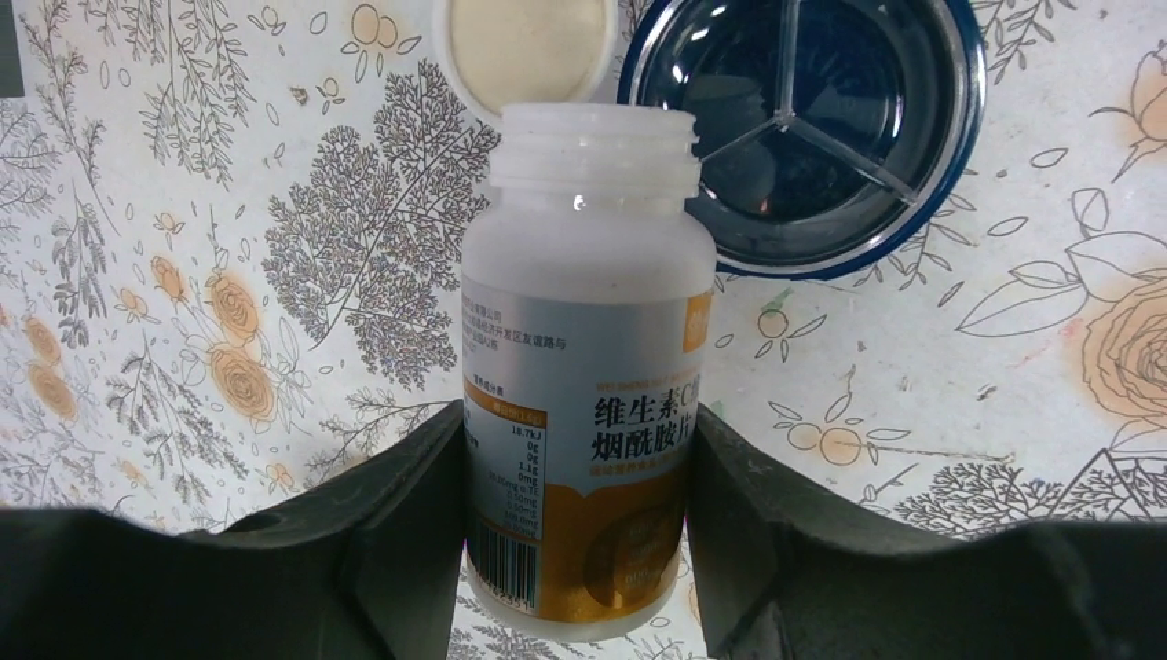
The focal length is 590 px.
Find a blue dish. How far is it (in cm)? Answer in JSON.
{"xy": [829, 88], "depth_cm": 12.7}
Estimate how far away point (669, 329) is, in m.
0.102
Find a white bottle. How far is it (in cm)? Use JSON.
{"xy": [589, 257], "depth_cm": 9.6}
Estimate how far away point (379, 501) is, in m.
0.082
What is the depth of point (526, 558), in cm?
11.4
